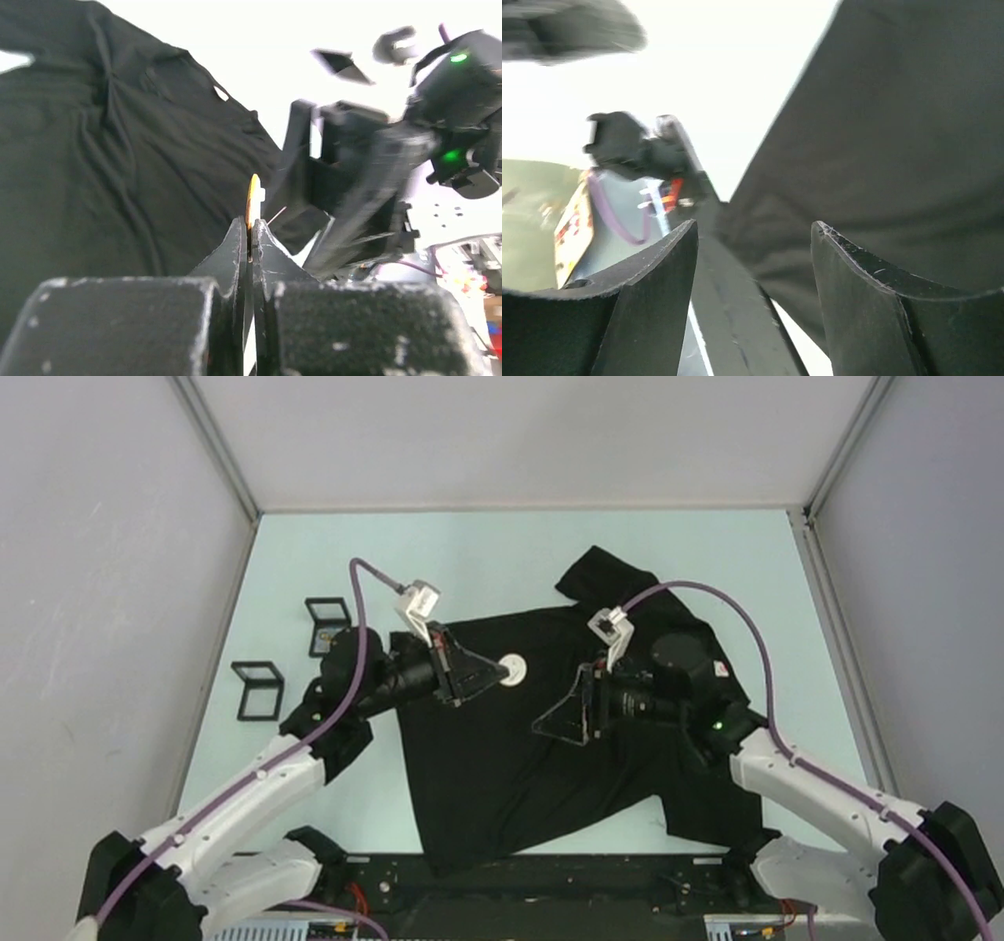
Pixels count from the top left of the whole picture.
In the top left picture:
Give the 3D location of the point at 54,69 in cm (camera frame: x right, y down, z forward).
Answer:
(-24.7, -15.1, 37.6)

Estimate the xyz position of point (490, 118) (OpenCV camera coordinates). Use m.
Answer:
(0.195, -0.059, 0.250)

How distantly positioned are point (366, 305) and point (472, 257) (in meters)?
1.283

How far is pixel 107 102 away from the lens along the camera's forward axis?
0.398 metres

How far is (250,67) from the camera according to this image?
669mm

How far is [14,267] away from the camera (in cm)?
27.9

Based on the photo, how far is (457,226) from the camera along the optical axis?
0.433 meters

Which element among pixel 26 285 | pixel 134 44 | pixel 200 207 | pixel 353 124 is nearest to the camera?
pixel 353 124

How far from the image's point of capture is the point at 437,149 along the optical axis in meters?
0.282

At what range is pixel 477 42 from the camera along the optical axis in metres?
0.221

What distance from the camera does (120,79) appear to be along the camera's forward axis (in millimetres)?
431

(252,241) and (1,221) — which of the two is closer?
(252,241)

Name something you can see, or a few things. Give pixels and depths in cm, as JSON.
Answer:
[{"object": "cloth", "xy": [118, 172], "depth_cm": 37.0}, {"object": "brooch", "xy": [253, 202], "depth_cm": 14.2}]

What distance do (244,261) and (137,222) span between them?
29.4cm

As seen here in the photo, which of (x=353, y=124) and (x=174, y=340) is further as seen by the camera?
(x=353, y=124)

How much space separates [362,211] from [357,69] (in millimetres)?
100

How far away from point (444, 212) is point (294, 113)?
0.323 metres

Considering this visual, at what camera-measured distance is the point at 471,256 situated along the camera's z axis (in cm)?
105.2
